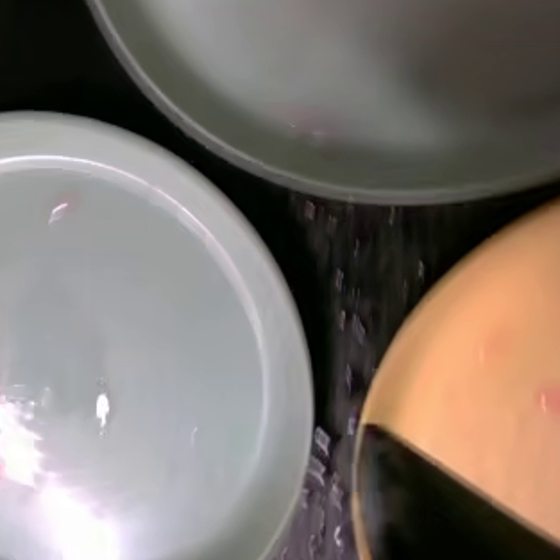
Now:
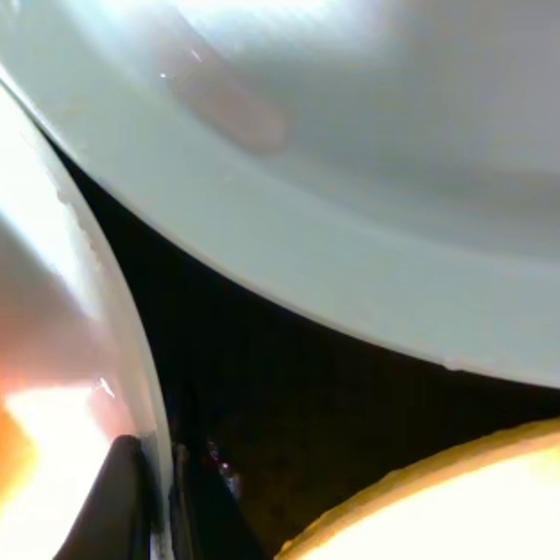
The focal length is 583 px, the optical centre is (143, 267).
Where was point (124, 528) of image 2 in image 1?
on the gripper
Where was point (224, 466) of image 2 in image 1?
on the gripper
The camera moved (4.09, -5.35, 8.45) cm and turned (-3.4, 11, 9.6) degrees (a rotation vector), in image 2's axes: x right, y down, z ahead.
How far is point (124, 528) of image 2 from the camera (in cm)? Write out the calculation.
Match in image 1: it moves with the camera, so can't triangulate
Depth ≈ 6.6 cm
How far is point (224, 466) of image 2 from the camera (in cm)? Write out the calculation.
Match in image 1: it moves with the camera, so can't triangulate
Depth ≈ 10.0 cm
